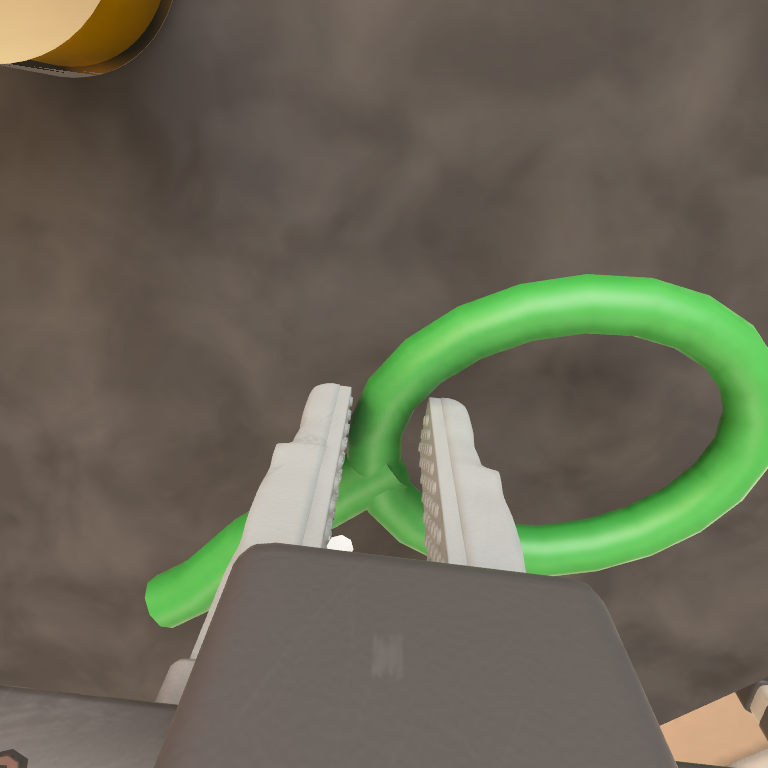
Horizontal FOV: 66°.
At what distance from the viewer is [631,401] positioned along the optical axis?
0.758ft

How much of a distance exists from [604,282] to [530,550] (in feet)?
0.273

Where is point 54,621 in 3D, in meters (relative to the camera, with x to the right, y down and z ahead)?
(-0.159, 0.114, 0.283)

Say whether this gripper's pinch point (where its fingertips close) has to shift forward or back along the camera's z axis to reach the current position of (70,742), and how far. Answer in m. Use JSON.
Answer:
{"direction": "back", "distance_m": 0.115}

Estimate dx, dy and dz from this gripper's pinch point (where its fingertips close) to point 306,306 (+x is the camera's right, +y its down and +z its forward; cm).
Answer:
(-3.0, -3.9, 5.1)

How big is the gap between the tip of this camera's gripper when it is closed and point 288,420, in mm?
80

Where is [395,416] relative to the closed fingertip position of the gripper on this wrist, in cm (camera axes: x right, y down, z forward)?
(0.2, -0.1, -0.8)

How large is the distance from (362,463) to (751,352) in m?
0.107

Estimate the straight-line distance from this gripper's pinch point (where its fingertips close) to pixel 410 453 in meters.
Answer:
0.077

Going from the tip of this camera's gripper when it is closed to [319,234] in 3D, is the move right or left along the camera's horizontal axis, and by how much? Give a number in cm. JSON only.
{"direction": "left", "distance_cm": 2.4}

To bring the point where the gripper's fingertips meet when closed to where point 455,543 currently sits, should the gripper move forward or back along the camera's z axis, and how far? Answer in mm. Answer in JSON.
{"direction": "back", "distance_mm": 63}

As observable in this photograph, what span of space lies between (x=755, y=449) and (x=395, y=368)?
0.338ft

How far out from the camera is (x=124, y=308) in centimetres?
22.2

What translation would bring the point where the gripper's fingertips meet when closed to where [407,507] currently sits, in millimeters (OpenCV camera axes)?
(6, 27, 5)

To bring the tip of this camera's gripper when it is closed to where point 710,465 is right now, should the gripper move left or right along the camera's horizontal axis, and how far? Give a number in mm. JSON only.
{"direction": "right", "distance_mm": 95}

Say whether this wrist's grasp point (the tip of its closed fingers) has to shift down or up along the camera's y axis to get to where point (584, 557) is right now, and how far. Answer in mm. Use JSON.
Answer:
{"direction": "down", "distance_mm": 43}

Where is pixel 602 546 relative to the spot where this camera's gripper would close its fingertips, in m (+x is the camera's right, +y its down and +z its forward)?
(0.065, 0.040, 0.009)

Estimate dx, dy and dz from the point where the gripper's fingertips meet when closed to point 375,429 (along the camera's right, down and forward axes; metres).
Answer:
(-0.003, 0.003, -0.007)

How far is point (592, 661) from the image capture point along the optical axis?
42mm

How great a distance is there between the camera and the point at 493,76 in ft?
0.620
